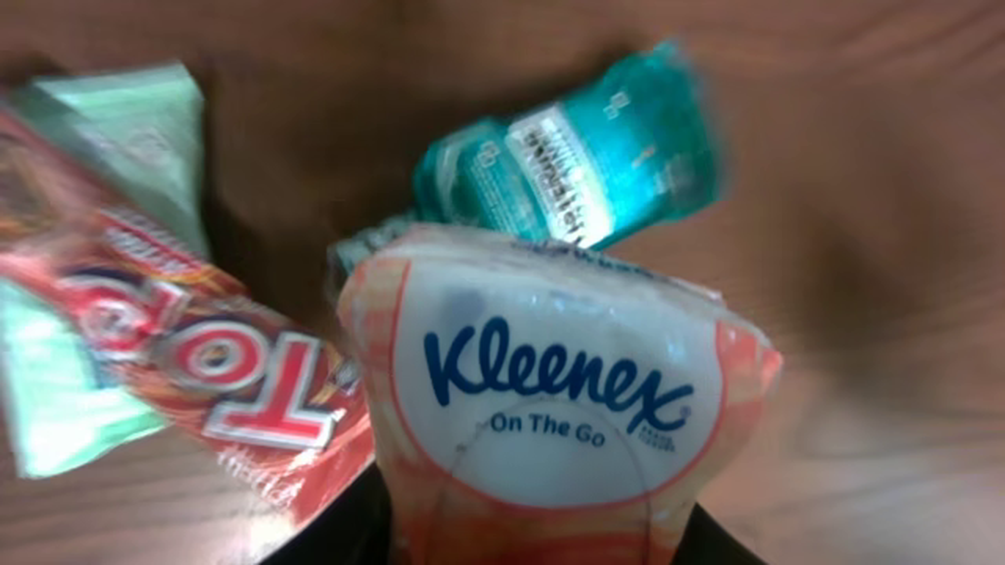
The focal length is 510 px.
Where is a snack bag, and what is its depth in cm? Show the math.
Pixel: (245, 382)
Edges: (118, 377), (203, 262)
Span in the image = sqrt((203 - 118)^2 + (377 - 262)^2) = 143 px
True span: about 4.4 cm
Distance from the camera = focal length * true span / span in the image = 510 * 4.4 / 143 = 15.7 cm
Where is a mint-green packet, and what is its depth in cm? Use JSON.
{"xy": [120, 118], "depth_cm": 16.2}
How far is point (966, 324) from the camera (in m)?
0.332
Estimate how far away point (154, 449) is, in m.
0.192
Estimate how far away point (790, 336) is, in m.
0.287
